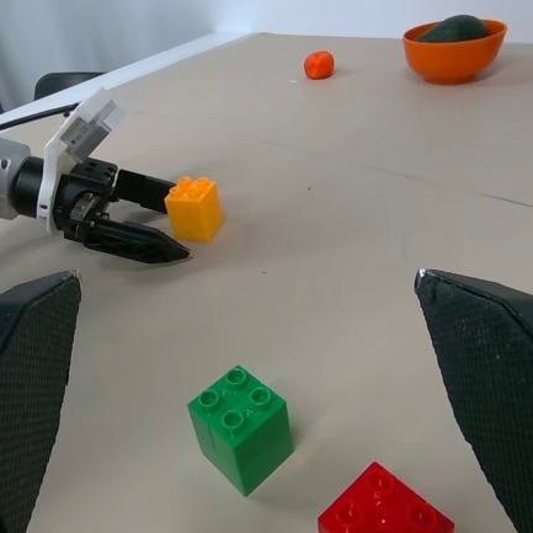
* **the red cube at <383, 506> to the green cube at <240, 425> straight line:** 0.056 metres
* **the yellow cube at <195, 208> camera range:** 0.353 metres
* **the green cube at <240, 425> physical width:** 0.046 metres
